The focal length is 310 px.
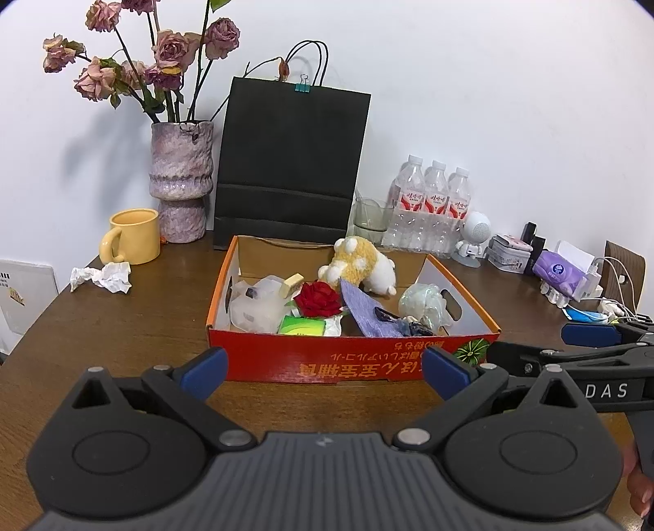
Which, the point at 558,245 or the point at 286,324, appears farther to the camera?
the point at 558,245

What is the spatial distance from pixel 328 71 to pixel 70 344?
0.666 m

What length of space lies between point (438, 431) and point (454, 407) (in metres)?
0.012

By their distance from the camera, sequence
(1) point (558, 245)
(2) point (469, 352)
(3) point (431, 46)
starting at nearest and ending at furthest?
(2) point (469, 352) → (3) point (431, 46) → (1) point (558, 245)

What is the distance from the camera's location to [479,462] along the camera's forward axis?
4.7cm

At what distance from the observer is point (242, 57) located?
0.505 m

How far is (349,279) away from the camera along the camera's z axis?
1.414 ft

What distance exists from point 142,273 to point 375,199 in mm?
519

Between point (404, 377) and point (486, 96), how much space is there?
2.245 ft

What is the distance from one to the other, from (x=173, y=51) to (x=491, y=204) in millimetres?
799

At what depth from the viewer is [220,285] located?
324 millimetres

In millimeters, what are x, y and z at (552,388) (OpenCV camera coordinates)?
(74, 37, 73)

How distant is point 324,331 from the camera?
1.138 feet

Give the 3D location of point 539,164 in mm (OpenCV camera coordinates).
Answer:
(613, -314, 675)

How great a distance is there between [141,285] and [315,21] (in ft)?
2.022

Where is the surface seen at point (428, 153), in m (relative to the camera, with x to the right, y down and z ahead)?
(0.242, -0.284, 0.649)

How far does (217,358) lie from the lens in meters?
0.123

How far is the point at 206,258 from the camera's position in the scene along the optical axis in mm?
532

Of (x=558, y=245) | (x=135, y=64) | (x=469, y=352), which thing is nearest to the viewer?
(x=469, y=352)

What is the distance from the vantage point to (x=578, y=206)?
750mm

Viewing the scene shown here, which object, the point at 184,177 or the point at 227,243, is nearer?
the point at 184,177

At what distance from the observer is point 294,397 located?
0.295 metres

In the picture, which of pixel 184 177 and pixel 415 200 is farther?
pixel 415 200
